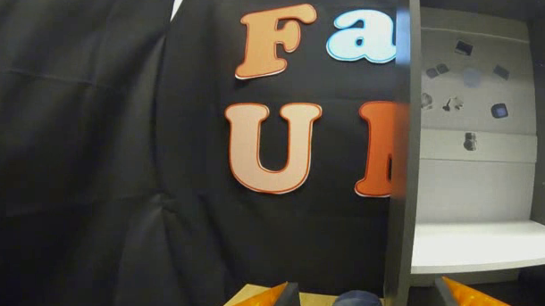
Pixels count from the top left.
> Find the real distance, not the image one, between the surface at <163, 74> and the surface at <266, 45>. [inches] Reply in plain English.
From the surface at <163, 74> to the surface at <266, 45> it is 16.1 inches.
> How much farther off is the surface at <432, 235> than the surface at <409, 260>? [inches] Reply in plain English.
Behind the surface at <409, 260>, at a greater camera distance, sits the surface at <432, 235>, by 5.4 inches.
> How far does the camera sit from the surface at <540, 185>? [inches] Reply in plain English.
The surface at <540, 185> appears at a camera distance of 16.7 inches.
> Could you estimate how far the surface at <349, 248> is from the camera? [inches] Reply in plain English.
The depth of the surface at <349, 248> is 30.5 inches.
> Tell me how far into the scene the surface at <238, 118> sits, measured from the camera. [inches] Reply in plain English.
Measured from the camera, the surface at <238, 118> is 35.7 inches away.
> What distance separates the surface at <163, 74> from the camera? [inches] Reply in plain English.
The depth of the surface at <163, 74> is 39.4 inches.
